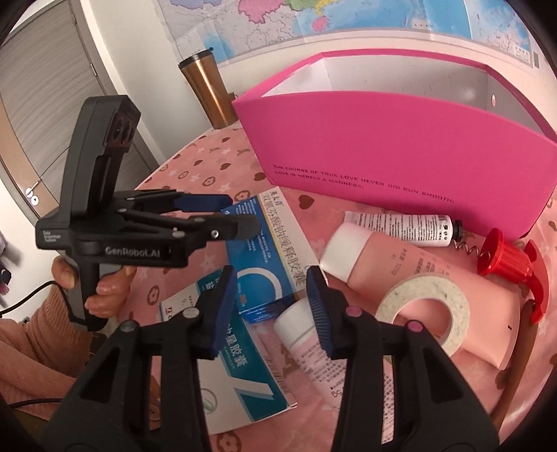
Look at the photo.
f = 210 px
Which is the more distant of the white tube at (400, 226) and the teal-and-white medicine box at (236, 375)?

white tube

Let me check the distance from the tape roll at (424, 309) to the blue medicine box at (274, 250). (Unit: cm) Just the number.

10.3

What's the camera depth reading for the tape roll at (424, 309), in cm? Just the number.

8.6

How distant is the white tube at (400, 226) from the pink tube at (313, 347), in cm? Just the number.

10.6

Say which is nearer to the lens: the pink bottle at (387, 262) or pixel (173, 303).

pink bottle at (387, 262)

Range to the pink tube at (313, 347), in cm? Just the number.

9.1

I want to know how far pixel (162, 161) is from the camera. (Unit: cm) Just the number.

130.1

